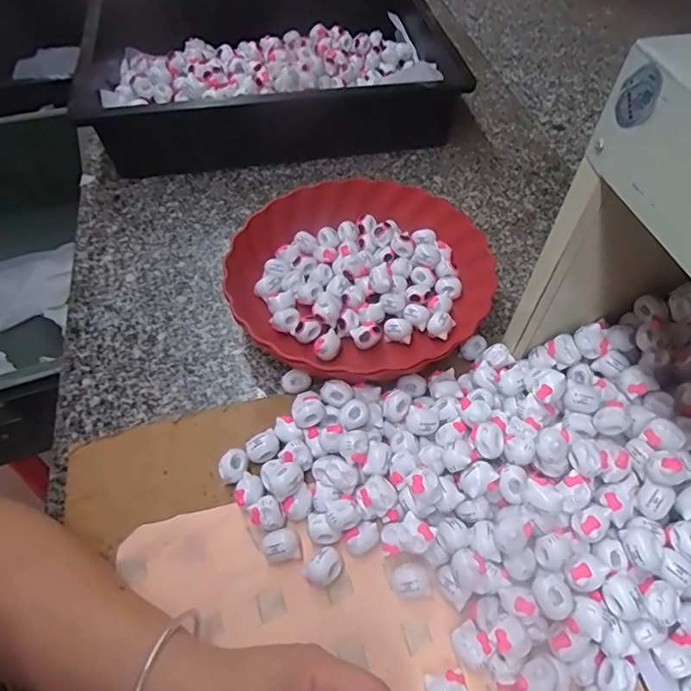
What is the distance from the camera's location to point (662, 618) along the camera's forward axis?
0.957 feet

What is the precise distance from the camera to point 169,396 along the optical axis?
44.3 centimetres

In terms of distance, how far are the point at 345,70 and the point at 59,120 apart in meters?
0.467

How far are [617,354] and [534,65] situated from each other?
0.593 m

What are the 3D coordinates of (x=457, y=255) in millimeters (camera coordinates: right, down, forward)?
(114, -91, 499)

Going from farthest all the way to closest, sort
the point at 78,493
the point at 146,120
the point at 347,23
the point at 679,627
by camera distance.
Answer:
the point at 347,23 > the point at 146,120 > the point at 78,493 > the point at 679,627

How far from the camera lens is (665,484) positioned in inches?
12.29

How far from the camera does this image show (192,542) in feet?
1.201

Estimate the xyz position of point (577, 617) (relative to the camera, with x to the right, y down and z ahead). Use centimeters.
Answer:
(14.0, 16.3, 29.2)

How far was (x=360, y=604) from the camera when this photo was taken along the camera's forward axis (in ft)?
1.127

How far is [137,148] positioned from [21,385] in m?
0.280

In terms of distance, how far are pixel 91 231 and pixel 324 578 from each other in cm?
43.4

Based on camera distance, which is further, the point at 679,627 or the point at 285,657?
the point at 679,627

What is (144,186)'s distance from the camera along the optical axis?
59.9cm

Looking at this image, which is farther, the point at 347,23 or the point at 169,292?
the point at 347,23

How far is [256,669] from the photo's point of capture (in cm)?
26.4

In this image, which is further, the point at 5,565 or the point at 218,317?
the point at 218,317

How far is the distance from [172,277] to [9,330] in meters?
0.403

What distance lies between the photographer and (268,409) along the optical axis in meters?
0.426

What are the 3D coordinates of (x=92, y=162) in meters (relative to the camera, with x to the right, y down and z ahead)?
(-0.301, -0.220, 0.622)

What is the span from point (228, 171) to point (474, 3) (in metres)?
0.608

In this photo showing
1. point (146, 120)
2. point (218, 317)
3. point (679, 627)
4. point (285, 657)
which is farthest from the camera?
point (146, 120)

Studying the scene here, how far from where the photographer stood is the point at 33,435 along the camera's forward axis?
0.625 metres
